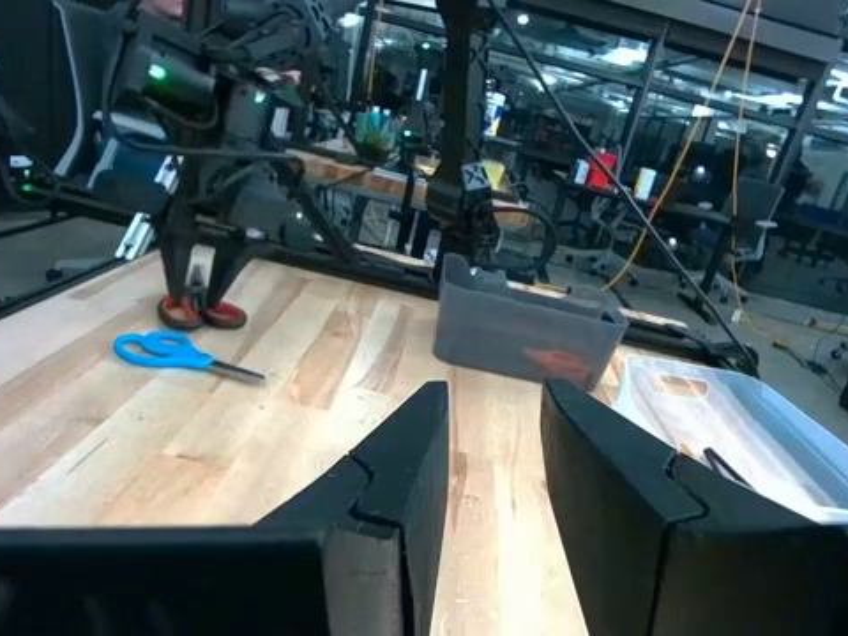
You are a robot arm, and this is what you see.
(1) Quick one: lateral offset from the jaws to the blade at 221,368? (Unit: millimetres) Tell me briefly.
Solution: About 200 millimetres left, I think.
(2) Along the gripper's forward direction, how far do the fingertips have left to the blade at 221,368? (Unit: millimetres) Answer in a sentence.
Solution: The blade at 221,368 is 331 millimetres ahead.
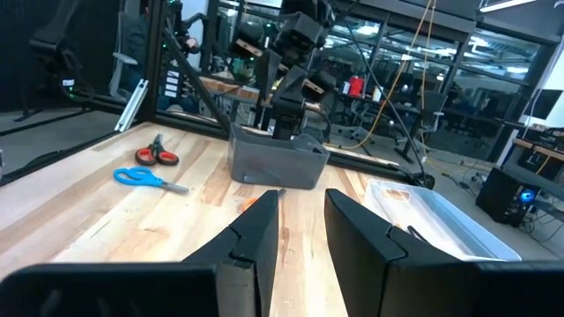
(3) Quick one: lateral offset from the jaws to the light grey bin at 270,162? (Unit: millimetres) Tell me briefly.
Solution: About 29 millimetres left, I think.
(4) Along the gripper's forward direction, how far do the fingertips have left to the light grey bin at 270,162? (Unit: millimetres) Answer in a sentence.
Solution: The light grey bin at 270,162 is 413 millimetres ahead.
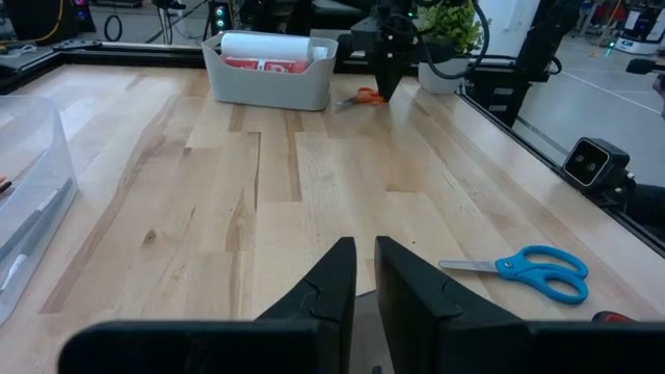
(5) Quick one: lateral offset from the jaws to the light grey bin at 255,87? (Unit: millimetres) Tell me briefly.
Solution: About 132 millimetres left, I think.
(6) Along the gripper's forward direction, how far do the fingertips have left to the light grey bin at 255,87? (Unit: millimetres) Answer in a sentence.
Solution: The light grey bin at 255,87 is 428 millimetres ahead.
